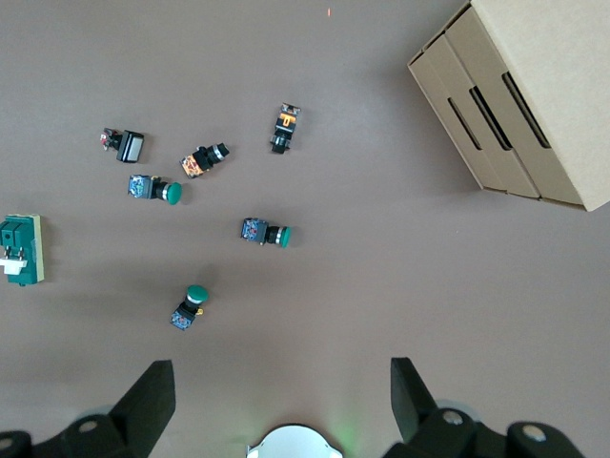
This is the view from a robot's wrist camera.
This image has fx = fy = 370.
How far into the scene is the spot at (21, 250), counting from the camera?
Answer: 62.0 cm
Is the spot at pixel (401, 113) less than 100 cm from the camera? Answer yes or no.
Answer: Yes
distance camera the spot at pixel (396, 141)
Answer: 60.5 cm
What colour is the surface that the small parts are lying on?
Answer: The surface is grey.
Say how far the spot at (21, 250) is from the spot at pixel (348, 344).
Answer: 59.2 cm
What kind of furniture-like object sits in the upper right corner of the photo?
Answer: A box-shaped unit with drawer-like fronts and dark handle slots is in the upper right corner.
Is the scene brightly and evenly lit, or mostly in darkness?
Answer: It is brightly and fairly evenly lit, with only soft shadows.
